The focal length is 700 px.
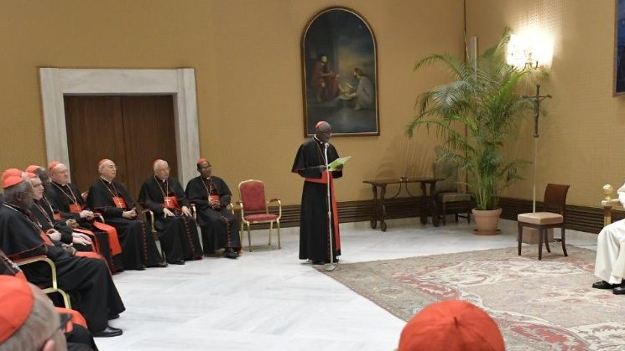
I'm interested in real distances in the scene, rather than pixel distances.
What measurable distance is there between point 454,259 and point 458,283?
4.95 feet

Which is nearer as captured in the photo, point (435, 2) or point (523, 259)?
point (523, 259)

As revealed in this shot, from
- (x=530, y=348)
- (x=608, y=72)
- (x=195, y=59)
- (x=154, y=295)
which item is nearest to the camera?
(x=530, y=348)

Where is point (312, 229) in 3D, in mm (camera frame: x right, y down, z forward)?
(7, 680, 8794)

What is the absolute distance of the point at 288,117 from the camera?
37.4 ft

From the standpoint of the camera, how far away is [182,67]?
35.6ft

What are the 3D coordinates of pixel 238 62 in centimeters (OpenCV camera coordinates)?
(-112, -173, 1114)

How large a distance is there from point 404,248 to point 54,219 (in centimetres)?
457

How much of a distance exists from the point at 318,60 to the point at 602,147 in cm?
463

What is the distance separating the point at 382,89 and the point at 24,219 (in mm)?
7578

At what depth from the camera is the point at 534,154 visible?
10.7 meters

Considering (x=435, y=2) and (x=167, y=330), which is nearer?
(x=167, y=330)

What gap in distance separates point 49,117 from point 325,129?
4.22 meters

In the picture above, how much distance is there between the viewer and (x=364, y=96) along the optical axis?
11773 mm

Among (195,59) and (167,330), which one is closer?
(167,330)

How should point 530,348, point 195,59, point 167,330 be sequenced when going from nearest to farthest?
point 530,348
point 167,330
point 195,59

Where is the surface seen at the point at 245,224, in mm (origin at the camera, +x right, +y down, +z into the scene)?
(-969, 734, 10301)

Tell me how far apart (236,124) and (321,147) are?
102 inches

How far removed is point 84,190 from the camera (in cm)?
1103

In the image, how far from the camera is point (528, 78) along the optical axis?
10.8m

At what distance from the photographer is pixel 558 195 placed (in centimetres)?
892

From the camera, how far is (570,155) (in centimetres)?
990

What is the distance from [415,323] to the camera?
129 cm
